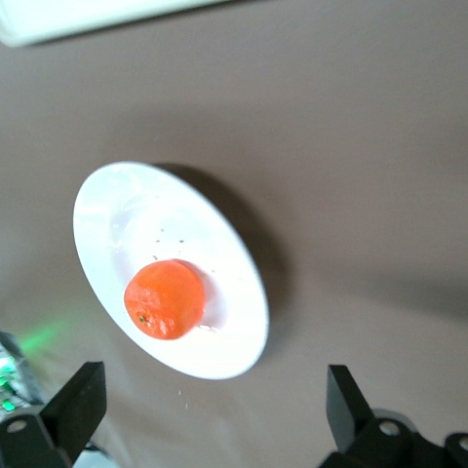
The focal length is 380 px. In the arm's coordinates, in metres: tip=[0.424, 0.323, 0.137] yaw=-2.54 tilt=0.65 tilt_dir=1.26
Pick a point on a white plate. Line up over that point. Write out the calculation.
White plate: pixel (138, 216)
Spot straight below the gripper: (328, 236)
Gap right in the image ≈ -0.179 m
Gap up in the image ≈ -0.023 m (measured in the arm's xy plane; from this camera angle, the point appears above the landing spot)
Image right, in the arm's axes = (cos(yaw), sin(yaw)) = (cos(-2.54), sin(-2.54)) = (-0.824, -0.566)
Image up, in the arm's axes = (-sin(yaw), cos(yaw)) = (0.566, -0.824)
Move = gap right × image right + gap up × image up = -0.179 × (-0.824, -0.566) + (-0.023) × (0.566, -0.824) = (0.134, 0.120) m
Target = tip + move = (0.424, 0.323) + (0.134, 0.120) = (0.558, 0.443) m
Distance to move = √(0.134² + 0.120²) = 0.180 m
Lined up before moving (within 0.02 m)? 0.180 ≥ 0.02, so no
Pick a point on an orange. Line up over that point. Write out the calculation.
Orange: pixel (165, 294)
Spot straight below the gripper: (328, 236)
Gap right in the image ≈ -0.121 m
Gap up in the image ≈ -0.067 m
Image right, in the arm's axes = (cos(yaw), sin(yaw)) = (cos(-2.54), sin(-2.54)) = (-0.824, -0.566)
Image up, in the arm's axes = (-sin(yaw), cos(yaw)) = (0.566, -0.824)
Move = gap right × image right + gap up × image up = -0.121 × (-0.824, -0.566) + (-0.067) × (0.566, -0.824) = (0.062, 0.124) m
Target = tip + move = (0.424, 0.323) + (0.062, 0.124) = (0.486, 0.447) m
Distance to move = √(0.062² + 0.124²) = 0.139 m
Lined up before moving (within 0.02 m)? 0.139 ≥ 0.02, so no
